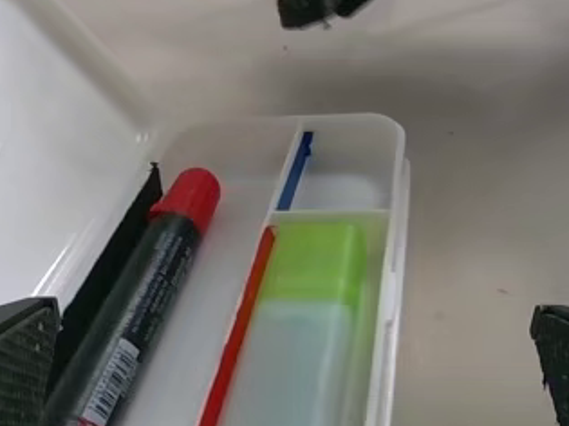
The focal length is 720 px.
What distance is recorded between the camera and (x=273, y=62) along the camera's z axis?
33.6cm

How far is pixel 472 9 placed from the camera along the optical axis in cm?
36.2

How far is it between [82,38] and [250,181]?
0.078m

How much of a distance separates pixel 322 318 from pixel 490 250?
56mm

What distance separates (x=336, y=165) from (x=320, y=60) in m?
0.094

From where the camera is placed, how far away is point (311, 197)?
0.792 ft

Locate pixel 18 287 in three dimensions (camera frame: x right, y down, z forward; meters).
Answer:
(-0.076, 0.021, 0.199)

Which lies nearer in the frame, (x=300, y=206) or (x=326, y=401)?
(x=326, y=401)

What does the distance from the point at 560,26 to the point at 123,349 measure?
25.5 cm

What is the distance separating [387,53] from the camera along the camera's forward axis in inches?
13.04

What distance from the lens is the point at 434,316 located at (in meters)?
0.190

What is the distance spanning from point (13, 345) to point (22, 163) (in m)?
0.149

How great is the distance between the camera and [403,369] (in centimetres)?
17.7

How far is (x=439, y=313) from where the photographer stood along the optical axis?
191mm

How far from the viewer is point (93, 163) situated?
9.61 inches

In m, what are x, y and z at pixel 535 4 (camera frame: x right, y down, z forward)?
(0.121, -0.101, 0.359)

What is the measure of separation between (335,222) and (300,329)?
45 millimetres

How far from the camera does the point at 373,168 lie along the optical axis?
0.817ft

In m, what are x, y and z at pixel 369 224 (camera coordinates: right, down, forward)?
(0.026, 0.004, 0.220)
